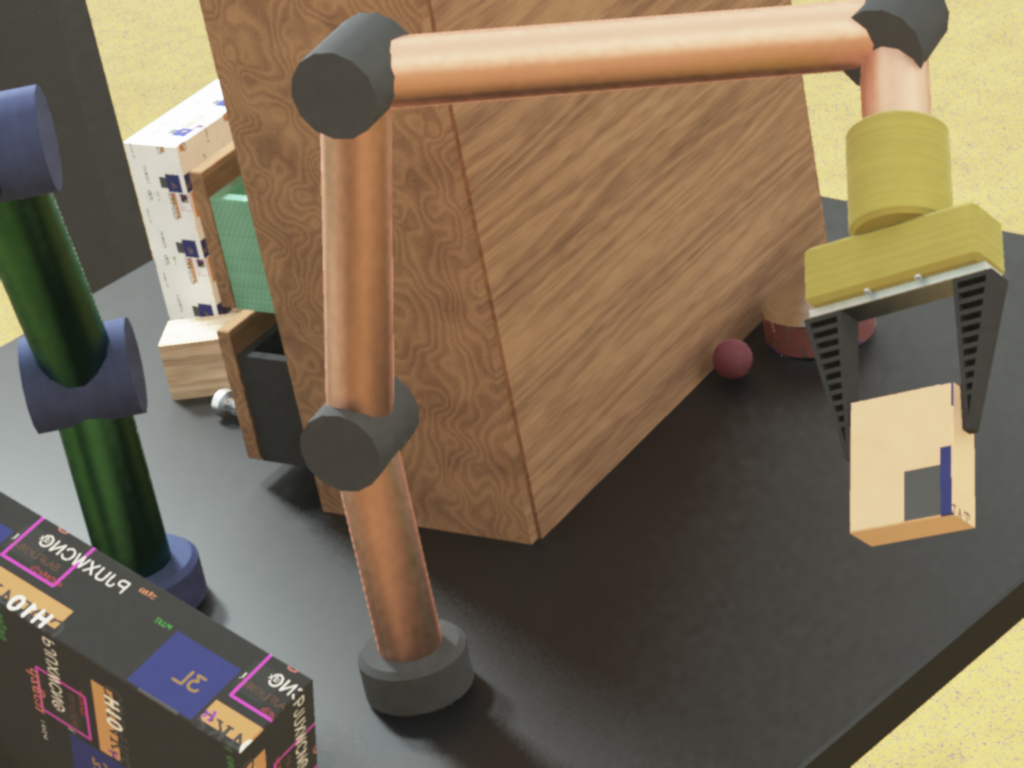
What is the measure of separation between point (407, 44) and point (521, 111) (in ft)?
0.98

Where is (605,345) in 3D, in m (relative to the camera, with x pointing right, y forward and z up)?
(0.067, 2.198, 0.028)

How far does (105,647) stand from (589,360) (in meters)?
0.77

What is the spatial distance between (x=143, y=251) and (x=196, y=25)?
202.0cm

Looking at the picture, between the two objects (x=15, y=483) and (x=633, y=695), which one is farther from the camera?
(x=15, y=483)

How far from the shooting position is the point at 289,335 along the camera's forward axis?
2.18 metres

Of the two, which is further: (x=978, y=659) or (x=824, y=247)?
(x=978, y=659)

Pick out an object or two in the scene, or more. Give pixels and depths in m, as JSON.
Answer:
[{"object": "ball", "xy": [732, 358], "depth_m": 2.295}]

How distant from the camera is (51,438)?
2.44 m

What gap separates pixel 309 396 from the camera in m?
2.20

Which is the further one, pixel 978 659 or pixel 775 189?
pixel 978 659

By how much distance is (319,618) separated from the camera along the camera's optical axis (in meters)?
2.11

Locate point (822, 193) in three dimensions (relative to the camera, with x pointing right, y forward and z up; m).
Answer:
(0.477, 4.699, 0.293)

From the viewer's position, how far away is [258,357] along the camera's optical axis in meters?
2.25

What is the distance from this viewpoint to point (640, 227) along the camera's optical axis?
2221 mm

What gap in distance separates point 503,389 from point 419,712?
24.8cm

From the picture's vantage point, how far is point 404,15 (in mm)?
1976

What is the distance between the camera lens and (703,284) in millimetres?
2308
